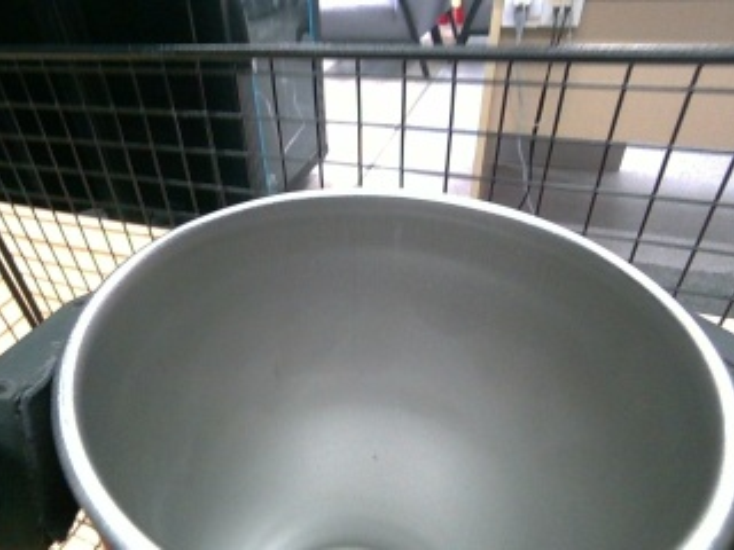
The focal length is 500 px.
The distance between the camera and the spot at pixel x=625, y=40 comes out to 119.3 centimetres.
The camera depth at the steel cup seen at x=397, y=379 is 11.9 centimetres.
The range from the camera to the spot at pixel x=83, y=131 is 119.1 centimetres.
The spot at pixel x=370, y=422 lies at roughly 12.3 centimetres from the camera.
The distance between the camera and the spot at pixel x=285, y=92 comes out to 156.5 centimetres.
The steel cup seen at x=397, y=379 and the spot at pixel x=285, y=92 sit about 159.0 centimetres from each other.
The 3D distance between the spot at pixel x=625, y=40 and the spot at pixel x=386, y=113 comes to 139.3 centimetres.
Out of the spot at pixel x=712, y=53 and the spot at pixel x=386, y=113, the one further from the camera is the spot at pixel x=386, y=113.
